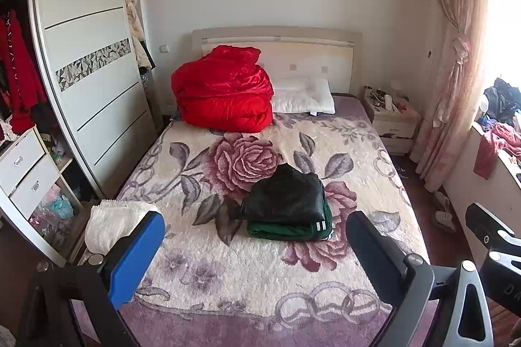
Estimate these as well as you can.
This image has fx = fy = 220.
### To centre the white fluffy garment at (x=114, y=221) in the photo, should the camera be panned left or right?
left

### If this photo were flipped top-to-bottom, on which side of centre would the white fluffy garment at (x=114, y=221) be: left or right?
left

